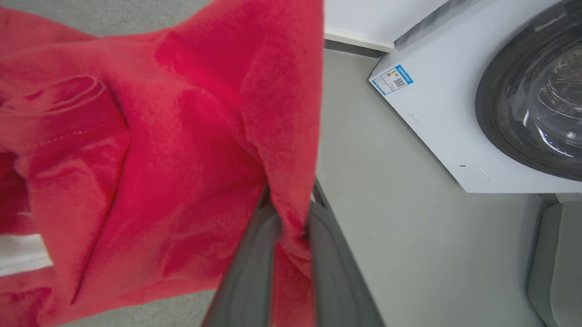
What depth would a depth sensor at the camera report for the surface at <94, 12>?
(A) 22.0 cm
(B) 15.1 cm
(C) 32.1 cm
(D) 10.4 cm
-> B
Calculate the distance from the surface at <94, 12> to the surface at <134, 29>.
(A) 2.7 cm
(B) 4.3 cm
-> A
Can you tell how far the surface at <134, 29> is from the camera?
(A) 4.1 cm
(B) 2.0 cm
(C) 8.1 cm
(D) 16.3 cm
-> D
